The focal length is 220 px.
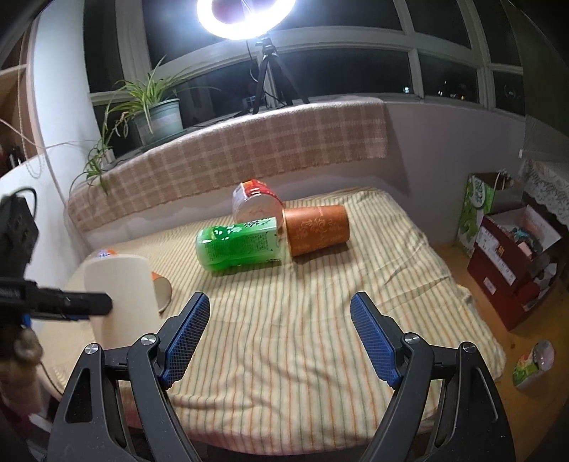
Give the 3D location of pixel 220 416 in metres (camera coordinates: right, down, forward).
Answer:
(-0.054, 0.163, 0.142)

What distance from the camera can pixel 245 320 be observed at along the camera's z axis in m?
0.234

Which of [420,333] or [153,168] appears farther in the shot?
[153,168]

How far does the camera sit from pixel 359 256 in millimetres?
274

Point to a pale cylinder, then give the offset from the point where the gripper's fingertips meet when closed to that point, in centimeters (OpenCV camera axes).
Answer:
[123,295], offset (-12.0, 0.8, 0.1)

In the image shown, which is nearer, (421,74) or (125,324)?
(125,324)

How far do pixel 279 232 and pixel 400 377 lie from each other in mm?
296

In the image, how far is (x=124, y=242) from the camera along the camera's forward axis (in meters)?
0.524

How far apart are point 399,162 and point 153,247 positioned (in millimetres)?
581

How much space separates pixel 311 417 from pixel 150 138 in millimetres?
635

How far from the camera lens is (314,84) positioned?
92.6cm

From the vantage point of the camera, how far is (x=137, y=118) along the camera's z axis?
0.423 m

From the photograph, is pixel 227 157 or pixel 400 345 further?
pixel 227 157

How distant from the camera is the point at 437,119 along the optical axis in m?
0.354

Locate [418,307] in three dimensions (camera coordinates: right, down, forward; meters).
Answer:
(0.145, 0.076, 0.190)

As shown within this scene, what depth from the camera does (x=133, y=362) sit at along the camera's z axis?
0.182 ft

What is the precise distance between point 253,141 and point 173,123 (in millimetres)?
269

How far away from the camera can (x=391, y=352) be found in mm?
66
